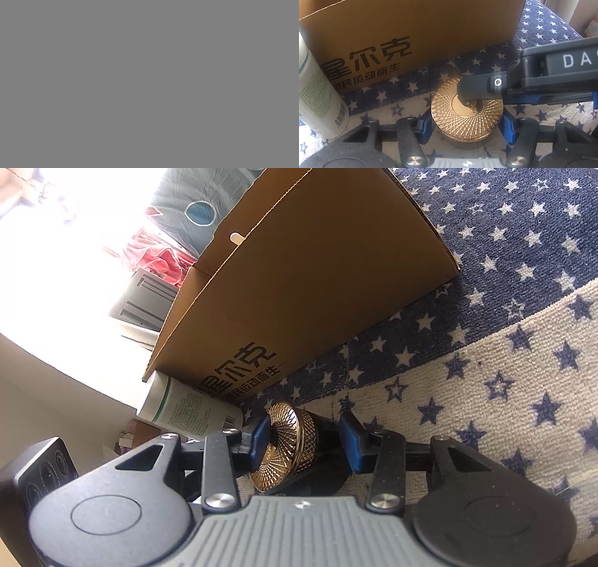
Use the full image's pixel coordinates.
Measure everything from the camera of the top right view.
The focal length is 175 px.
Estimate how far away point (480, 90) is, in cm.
11.1
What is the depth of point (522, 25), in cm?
30.9
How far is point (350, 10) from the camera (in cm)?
12.0
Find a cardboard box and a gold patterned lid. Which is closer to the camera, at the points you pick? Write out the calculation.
Cardboard box: at (418, 8), depth ≈ 15.6 cm
Gold patterned lid: at (467, 115), depth ≈ 12.2 cm
Depths: 12.2 < 15.6
Closer to the camera: gold patterned lid
